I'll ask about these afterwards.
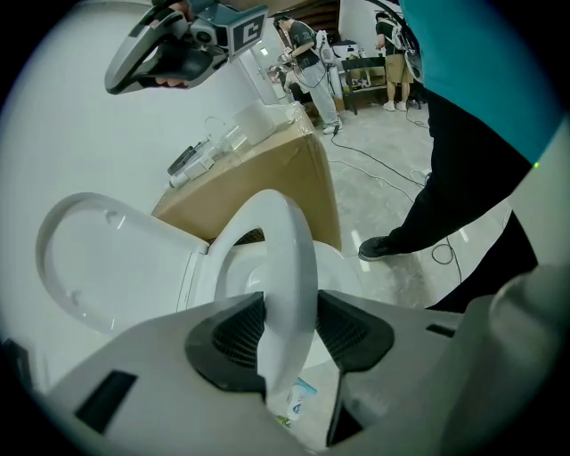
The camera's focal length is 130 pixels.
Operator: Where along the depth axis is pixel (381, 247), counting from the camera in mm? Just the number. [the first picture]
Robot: 587
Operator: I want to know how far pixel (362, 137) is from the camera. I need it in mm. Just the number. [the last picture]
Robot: 1227
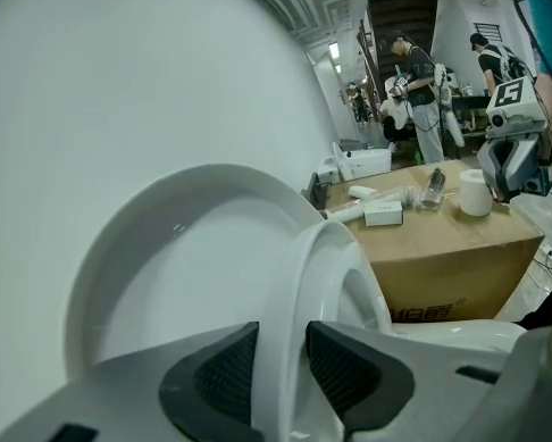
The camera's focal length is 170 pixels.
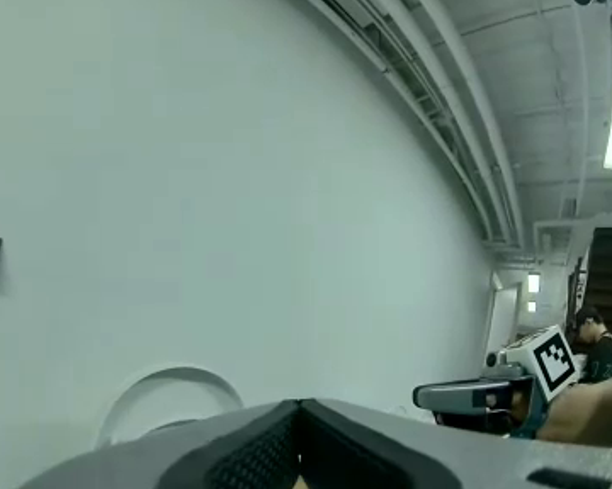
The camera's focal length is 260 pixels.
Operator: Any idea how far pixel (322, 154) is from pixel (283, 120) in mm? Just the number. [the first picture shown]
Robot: 196
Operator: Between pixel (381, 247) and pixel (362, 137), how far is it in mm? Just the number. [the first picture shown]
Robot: 1332
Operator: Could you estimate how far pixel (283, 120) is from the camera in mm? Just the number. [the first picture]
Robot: 340
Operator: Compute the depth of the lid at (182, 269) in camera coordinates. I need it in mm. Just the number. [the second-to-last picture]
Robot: 108
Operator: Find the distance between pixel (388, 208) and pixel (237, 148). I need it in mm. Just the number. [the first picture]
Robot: 899
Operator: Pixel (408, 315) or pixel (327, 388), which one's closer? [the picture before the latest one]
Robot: pixel (327, 388)
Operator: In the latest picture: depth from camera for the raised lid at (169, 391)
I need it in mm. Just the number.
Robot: 426
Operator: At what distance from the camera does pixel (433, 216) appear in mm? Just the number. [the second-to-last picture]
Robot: 391
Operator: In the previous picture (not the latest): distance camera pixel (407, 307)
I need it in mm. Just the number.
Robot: 374
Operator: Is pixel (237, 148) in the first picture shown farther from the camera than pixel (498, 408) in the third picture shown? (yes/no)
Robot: Yes
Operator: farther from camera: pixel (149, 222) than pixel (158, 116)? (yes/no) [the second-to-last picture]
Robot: No
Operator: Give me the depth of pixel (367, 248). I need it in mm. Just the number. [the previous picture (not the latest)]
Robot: 409
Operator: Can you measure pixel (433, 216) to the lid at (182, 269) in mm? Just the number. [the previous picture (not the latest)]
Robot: 595
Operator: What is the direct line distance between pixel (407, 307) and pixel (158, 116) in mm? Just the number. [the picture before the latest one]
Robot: 794
